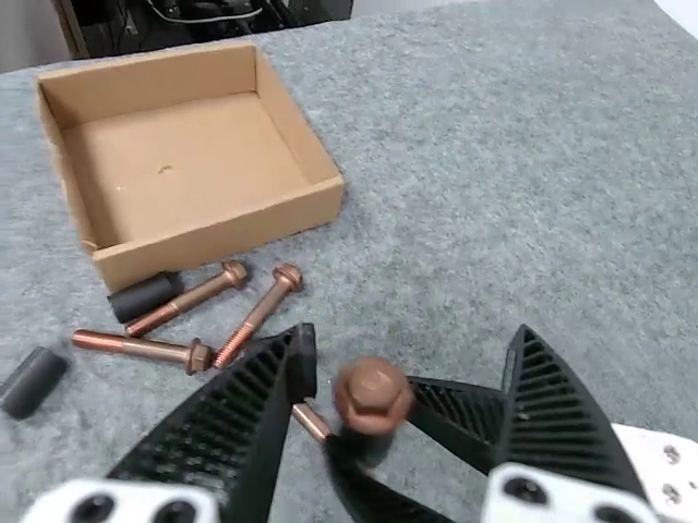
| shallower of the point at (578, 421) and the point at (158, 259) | The point at (578, 421) |
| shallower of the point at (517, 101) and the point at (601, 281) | The point at (601, 281) |
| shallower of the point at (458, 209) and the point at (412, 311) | The point at (412, 311) |
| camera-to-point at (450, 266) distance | 348 millimetres |
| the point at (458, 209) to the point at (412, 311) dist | 99 millimetres |
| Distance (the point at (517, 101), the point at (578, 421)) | 418 millimetres |
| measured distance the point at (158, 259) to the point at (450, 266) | 195 millimetres |
